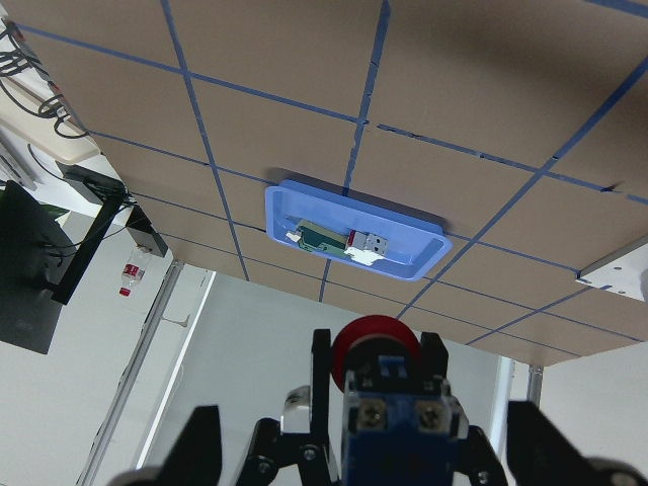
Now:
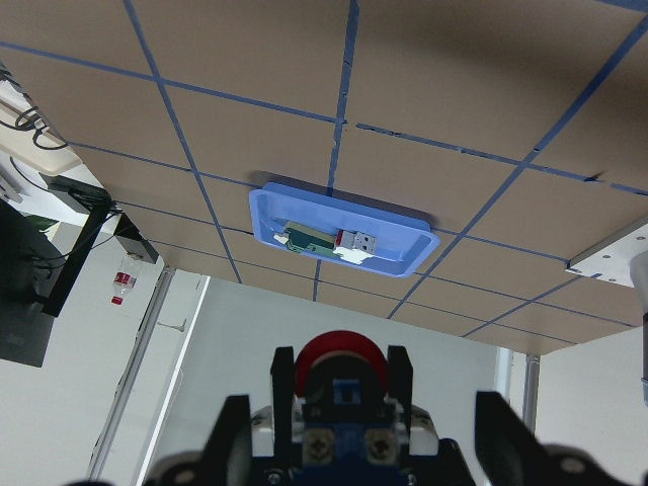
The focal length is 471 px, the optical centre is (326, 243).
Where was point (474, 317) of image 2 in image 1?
[479, 325]
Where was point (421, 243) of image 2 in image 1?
[433, 247]
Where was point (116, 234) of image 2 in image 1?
[128, 226]
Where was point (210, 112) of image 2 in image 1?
[233, 107]
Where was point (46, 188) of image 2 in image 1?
[61, 177]
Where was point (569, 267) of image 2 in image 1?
[579, 278]
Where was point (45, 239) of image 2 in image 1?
[57, 227]
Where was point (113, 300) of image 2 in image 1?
[121, 291]
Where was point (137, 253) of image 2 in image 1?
[146, 246]
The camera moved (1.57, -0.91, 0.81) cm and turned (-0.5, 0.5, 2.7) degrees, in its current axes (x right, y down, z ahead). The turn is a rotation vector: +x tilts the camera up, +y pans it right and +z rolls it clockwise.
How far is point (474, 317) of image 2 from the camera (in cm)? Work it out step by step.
Same point in image 1: (479, 325)
Lens distortion: small
Corrected for the turn = (479, 325) rotated by (0.5, -0.5, -2.7) degrees = (478, 313)
Parallax in x = 478 - 474 = 4 px, too small to triangulate
Estimated depth: about 124.3 cm
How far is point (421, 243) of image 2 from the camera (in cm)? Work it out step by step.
Same point in image 1: (433, 247)
Lens distortion: small
Corrected for the turn = (433, 247) rotated by (0.5, -0.5, -2.7) degrees = (429, 238)
Parallax in x = 429 - 421 = 8 px, too small to triangulate
Estimated depth: about 85.1 cm
